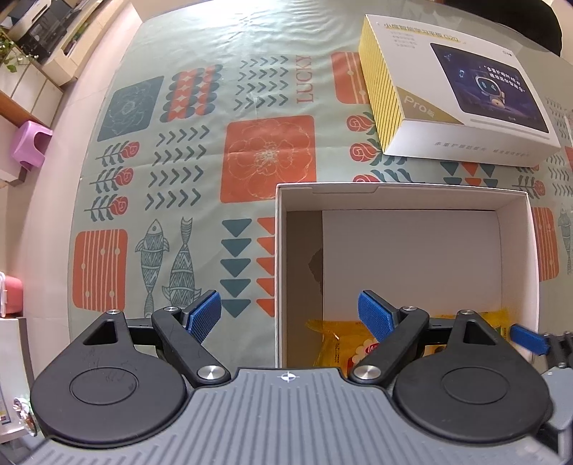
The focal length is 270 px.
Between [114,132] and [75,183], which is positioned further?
[75,183]

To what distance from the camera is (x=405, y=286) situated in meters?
0.233

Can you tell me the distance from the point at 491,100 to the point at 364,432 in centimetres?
31.9

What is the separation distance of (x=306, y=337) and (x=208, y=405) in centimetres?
19.3

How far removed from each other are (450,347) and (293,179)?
0.741 feet

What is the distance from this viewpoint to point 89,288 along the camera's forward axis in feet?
0.845

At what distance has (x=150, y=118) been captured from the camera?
301 mm

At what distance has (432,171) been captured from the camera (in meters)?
0.263

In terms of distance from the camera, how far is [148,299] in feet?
0.826

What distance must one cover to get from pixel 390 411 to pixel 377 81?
0.291 meters

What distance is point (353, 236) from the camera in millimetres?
245

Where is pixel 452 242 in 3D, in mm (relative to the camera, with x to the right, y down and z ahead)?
(167, 12, 237)

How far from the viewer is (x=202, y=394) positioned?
0.170ft

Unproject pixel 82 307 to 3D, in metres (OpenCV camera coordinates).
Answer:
(-0.263, 0.098, 0.253)

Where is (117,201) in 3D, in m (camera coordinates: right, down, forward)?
(-0.213, -0.036, 0.278)

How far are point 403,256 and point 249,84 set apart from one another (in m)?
0.270

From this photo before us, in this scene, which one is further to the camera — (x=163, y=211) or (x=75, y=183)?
(x=75, y=183)

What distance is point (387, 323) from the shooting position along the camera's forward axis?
102 millimetres

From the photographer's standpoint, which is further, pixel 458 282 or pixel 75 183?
pixel 75 183

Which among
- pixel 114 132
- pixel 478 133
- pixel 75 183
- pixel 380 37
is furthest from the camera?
pixel 75 183

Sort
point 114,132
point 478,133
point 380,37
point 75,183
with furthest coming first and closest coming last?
point 75,183
point 114,132
point 380,37
point 478,133

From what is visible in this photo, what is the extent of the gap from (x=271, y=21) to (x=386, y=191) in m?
0.348

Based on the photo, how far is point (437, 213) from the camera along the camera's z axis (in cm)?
24.4
